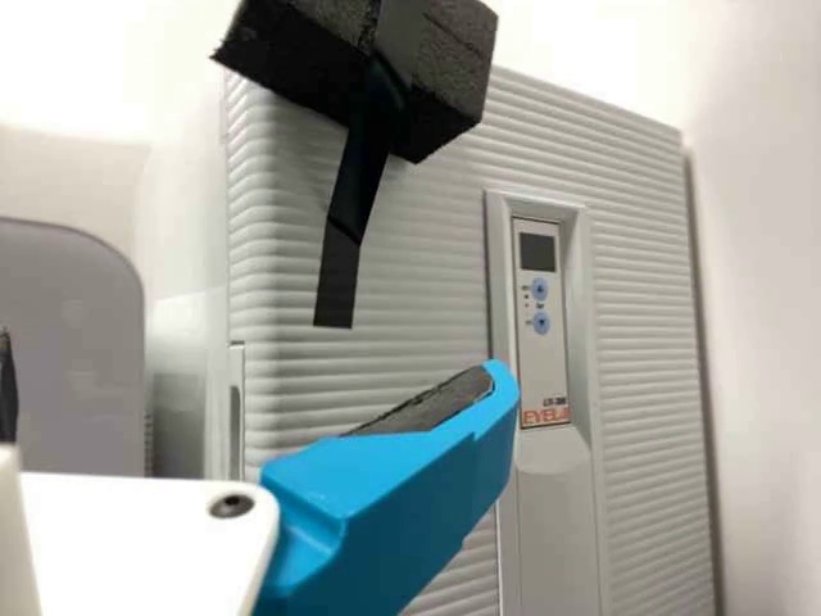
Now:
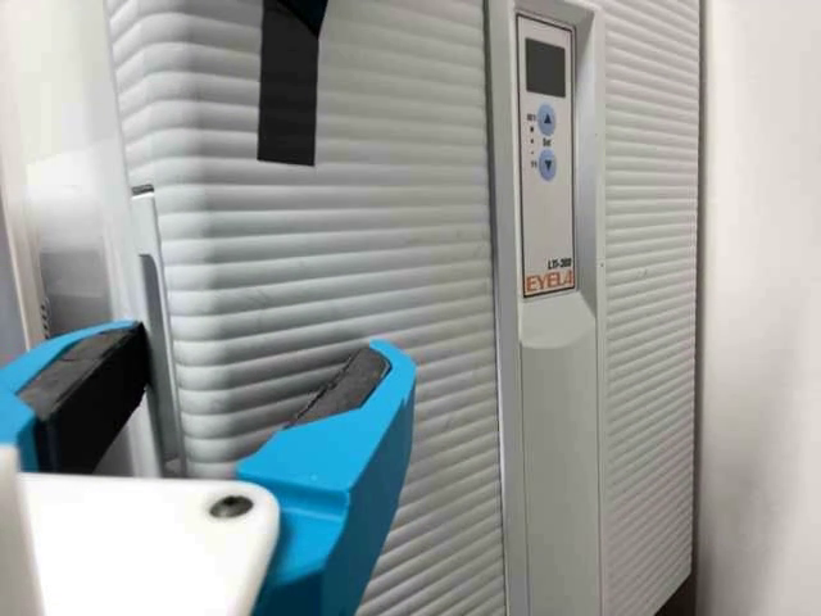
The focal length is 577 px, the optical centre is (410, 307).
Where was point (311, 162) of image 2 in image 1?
[349, 325]
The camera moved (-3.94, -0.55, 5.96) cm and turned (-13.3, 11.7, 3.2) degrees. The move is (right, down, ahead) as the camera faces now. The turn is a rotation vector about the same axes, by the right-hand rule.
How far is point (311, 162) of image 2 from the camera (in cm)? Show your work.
In image 1: (349, 325)
Lens distortion: small
With the camera's turn undone = (349, 325) rotated by (13.3, -11.7, -3.2) degrees = (220, 194)
Disparity in x = 220 − 311 = -91 px
Pixels from centre = 220 − 410 = -190 px
Depth = (focal length × move right − pixels from centre × move ahead) ÷ disparity = (577 × (-3.94) − (-190) × 5.96) ÷ (-91) = (-2273.38 − (-1132.4)) ÷ (-91) = -1140.98 ÷ (-91) = 12.5 cm
